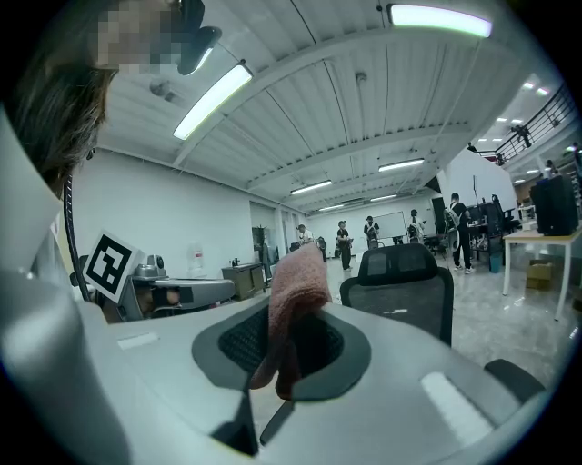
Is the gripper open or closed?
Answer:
It can't be told for sure from this view, as the jaws aren't clearly distinguishable.
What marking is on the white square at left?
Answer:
a black-and-white square code pattern
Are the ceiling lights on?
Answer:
Yes, several bright ceiling lights are on.
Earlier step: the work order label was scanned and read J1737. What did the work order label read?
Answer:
The work order label read J1737.
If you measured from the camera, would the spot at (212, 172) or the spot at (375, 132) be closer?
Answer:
The spot at (375, 132)
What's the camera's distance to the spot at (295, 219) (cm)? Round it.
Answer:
Roughly 553 centimetres
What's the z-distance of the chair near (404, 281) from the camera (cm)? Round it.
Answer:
Roughly 48 centimetres
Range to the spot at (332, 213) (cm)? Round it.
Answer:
Roughly 562 centimetres
